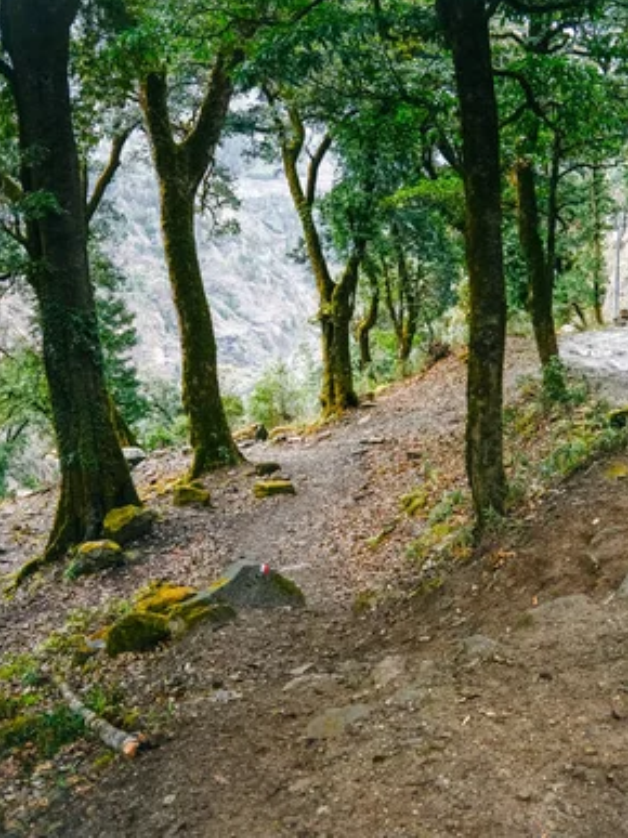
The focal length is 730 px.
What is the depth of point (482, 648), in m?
5.059
